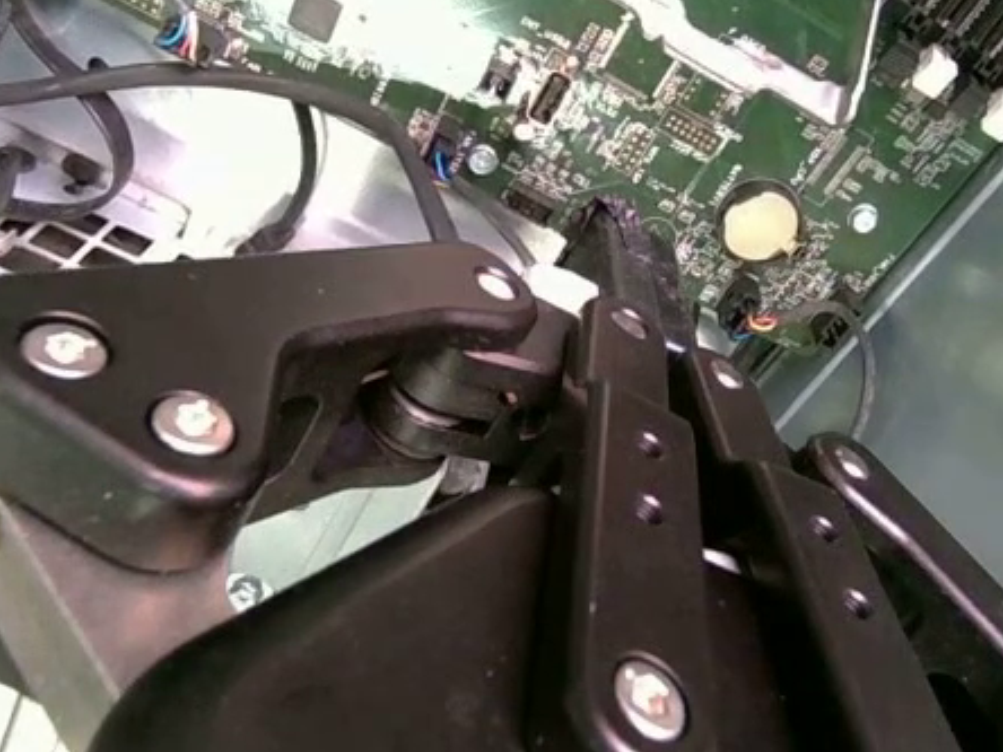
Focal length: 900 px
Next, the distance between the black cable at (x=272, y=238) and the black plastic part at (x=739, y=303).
133 mm
